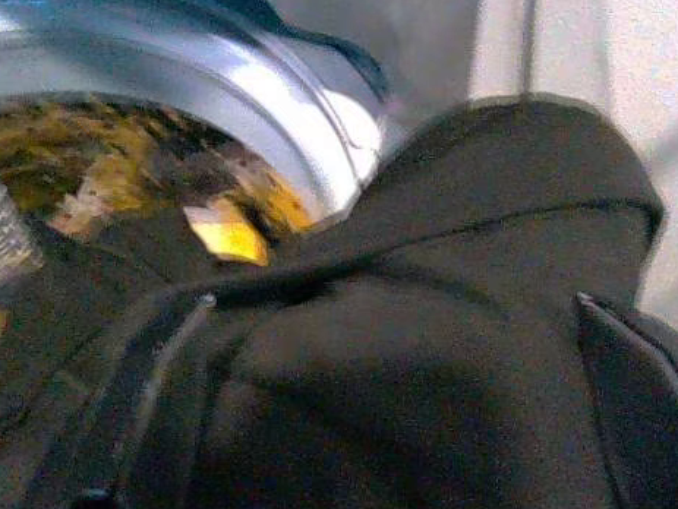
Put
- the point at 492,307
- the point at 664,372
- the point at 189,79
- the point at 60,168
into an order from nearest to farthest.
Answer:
the point at 664,372
the point at 492,307
the point at 189,79
the point at 60,168

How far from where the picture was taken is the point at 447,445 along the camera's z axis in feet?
0.300

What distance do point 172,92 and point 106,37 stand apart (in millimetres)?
53

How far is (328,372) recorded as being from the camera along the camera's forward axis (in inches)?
3.93

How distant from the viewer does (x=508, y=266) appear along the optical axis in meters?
0.113

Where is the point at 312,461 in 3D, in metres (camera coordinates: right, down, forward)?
(-0.004, 0.032, 0.092)

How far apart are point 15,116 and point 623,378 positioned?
0.491 metres

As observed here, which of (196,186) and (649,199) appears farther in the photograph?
(196,186)

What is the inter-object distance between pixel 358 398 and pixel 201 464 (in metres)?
0.027

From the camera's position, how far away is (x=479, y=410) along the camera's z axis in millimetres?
93

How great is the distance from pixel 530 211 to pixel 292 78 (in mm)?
244

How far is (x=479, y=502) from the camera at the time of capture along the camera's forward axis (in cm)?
8.7

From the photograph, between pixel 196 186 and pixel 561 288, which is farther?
pixel 196 186

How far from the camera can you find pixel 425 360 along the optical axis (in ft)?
0.324

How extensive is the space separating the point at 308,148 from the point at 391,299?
0.785 feet

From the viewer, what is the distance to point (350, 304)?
11.0cm

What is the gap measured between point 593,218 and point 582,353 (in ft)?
0.117

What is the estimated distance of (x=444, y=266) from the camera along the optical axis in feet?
0.369

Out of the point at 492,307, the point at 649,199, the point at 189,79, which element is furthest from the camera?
the point at 189,79

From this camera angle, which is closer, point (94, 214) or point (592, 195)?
point (592, 195)

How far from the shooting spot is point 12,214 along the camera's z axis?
50.6cm

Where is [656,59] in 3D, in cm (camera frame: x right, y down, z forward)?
(24.1, -14.8, 44.6)

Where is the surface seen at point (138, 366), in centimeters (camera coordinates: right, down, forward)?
(-2.8, 1.6, 8.3)
